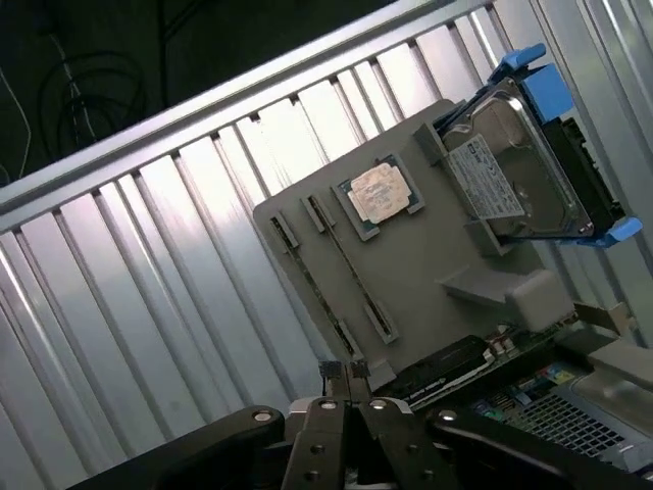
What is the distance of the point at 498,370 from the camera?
37.1 cm

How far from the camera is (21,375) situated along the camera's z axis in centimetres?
36.4

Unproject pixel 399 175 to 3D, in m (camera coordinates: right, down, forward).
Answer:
(0.064, -0.064, 0.346)

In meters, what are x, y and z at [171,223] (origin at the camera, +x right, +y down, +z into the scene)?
(-0.140, -0.024, 0.365)

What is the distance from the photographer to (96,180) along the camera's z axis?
0.362m

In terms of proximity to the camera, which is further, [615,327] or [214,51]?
[214,51]

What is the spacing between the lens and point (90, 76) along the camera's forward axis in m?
1.181

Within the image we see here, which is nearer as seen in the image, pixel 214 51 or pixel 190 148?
pixel 190 148

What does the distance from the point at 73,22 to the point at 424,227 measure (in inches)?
52.67

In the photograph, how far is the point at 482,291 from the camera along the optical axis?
28.7cm

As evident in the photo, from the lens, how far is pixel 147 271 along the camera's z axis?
36.5 centimetres

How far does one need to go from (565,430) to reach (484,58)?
0.316 metres

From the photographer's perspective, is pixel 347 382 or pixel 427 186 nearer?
pixel 347 382

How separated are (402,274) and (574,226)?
0.507 ft

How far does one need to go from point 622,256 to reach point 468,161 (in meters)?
0.204

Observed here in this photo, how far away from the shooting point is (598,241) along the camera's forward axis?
0.223 metres

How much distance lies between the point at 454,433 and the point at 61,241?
1.267ft

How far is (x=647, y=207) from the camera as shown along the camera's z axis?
376mm

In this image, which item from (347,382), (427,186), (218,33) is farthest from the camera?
(218,33)

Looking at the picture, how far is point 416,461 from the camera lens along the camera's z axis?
0.262ft

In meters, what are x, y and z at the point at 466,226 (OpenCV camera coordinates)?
(0.125, -0.021, 0.355)

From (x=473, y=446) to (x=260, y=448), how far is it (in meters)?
0.050

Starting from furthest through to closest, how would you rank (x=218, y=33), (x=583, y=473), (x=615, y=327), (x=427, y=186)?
(x=218, y=33) → (x=427, y=186) → (x=615, y=327) → (x=583, y=473)
